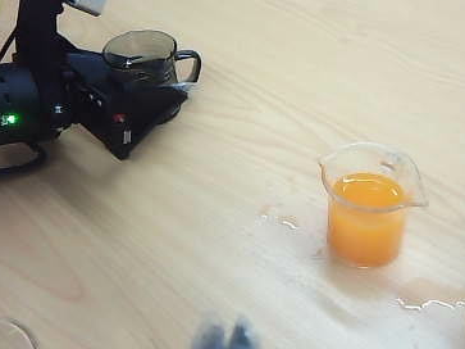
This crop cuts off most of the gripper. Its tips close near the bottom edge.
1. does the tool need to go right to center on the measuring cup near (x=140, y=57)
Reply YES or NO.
NO.
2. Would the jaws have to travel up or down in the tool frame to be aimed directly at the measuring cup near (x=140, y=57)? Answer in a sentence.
In the tool frame, pointing straight at the measuring cup near (x=140, y=57) requires the gripper to move down.
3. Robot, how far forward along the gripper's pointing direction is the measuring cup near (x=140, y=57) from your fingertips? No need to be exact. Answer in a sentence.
Measured along the approach axis, the fingertips are short of the measuring cup near (x=140, y=57) by 0.34 m.
